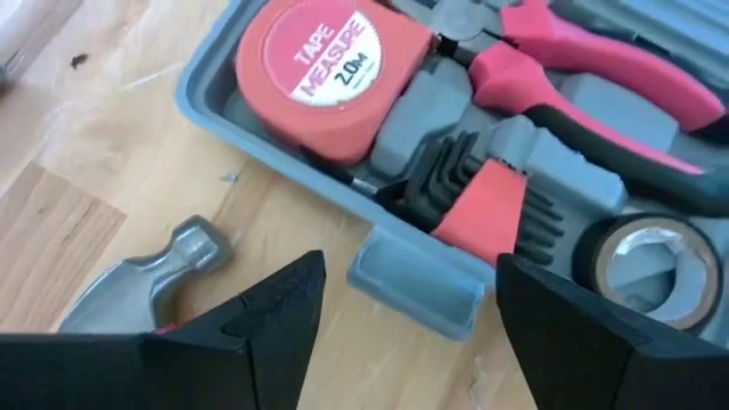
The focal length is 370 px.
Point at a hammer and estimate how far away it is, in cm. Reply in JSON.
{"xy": [149, 279], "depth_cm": 12.0}
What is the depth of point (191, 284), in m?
0.14
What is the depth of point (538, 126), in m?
0.13
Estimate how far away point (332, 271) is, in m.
0.14
